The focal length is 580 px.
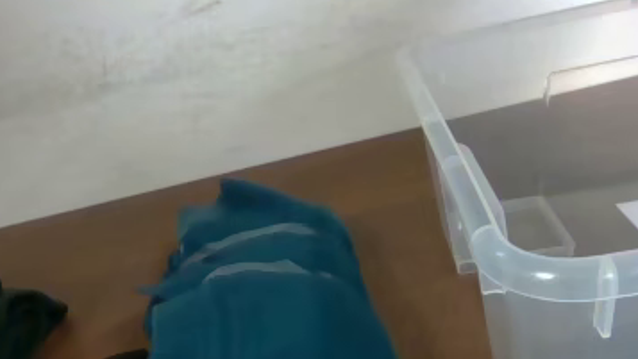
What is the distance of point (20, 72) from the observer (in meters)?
0.572

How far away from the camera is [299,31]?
0.586 metres

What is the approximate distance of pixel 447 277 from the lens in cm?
39.5

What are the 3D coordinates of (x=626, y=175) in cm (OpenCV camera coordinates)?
(22.6, -0.2, 44.7)

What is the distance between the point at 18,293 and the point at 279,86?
1.051 ft

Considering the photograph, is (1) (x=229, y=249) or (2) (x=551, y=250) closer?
(1) (x=229, y=249)

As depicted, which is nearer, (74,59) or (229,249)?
(229,249)

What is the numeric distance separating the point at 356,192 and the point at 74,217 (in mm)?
313

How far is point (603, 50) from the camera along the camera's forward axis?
1.341 feet

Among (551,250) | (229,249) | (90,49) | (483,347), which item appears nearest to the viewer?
(483,347)

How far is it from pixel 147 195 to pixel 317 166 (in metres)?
0.191

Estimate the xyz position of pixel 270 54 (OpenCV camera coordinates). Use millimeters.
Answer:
(-49, -124, 592)

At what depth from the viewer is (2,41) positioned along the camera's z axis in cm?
55.9

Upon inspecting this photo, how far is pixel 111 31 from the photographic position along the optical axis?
567 mm

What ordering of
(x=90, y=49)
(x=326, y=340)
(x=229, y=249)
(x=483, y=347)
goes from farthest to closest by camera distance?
(x=90, y=49)
(x=229, y=249)
(x=483, y=347)
(x=326, y=340)

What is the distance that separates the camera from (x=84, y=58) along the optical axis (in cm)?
57.4

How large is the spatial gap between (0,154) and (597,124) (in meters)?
0.565

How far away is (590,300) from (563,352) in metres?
0.027

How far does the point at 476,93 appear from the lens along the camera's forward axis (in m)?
0.411

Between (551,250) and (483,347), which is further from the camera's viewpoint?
(551,250)

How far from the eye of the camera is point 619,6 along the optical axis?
0.399 m

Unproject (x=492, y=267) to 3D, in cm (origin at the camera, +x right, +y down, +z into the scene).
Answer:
(5.2, 2.7, 17.9)

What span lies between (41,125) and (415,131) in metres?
0.392
